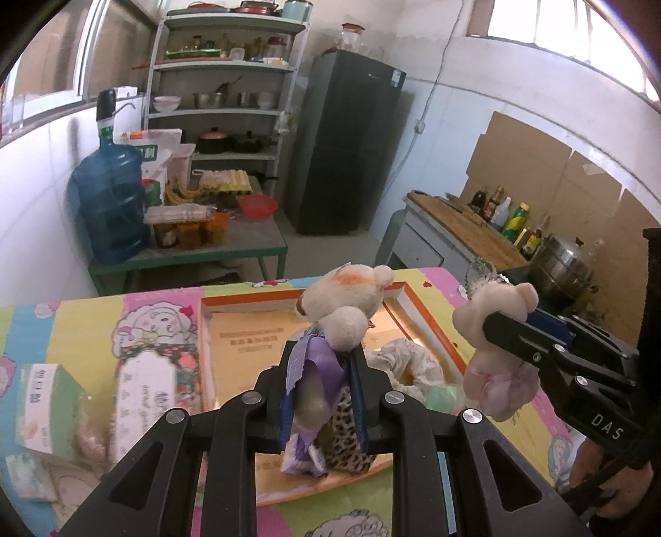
viewer distance to the crumpled white cloth at (x=400, y=359) - 266 millimetres
viewer distance to the spot at pixel (x=446, y=322) - 387 millimetres
viewer distance to the orange-rimmed box lid at (x=434, y=331) - 334 millimetres
